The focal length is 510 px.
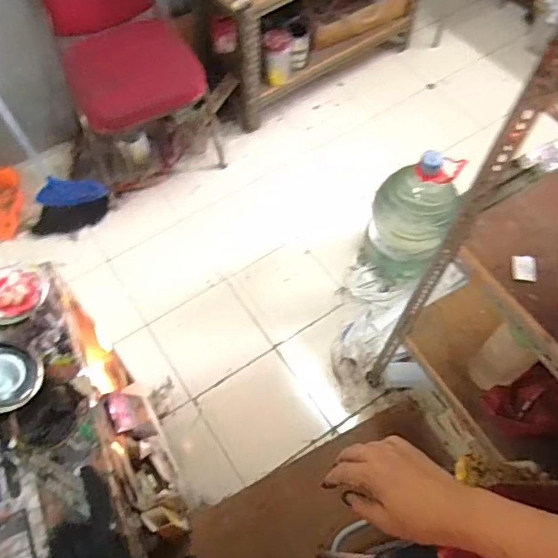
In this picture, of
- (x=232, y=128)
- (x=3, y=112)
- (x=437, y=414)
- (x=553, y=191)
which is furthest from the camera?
(x=232, y=128)

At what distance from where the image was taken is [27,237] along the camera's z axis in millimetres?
1890

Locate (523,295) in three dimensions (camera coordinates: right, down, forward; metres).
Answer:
(0.380, 0.026, 0.824)

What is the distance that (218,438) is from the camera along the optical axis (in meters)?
1.491

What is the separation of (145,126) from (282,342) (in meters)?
0.989

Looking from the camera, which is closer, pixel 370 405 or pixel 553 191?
pixel 553 191

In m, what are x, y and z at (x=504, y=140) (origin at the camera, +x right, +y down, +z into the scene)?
(0.297, -0.184, 0.701)

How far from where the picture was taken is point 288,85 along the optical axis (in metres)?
2.086

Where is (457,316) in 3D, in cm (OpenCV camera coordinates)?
(41.0, 8.7, 120.7)

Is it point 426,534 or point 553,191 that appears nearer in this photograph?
point 426,534

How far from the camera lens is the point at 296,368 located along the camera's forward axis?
5.362 ft

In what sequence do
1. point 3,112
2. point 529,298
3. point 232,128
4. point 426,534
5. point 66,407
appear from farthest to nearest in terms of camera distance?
point 232,128 > point 3,112 > point 529,298 > point 66,407 > point 426,534

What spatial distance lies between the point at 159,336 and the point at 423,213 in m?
0.915

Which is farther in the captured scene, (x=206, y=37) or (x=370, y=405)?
(x=206, y=37)

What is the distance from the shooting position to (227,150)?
2048 millimetres

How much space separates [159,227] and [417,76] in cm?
125.2

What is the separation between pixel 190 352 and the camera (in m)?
1.660

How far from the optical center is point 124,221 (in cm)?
189.7

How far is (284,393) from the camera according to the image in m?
1.572

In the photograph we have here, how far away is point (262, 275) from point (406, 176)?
0.585 meters

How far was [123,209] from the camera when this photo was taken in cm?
191.6

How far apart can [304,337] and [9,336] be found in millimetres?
1046

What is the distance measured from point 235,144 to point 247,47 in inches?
15.04
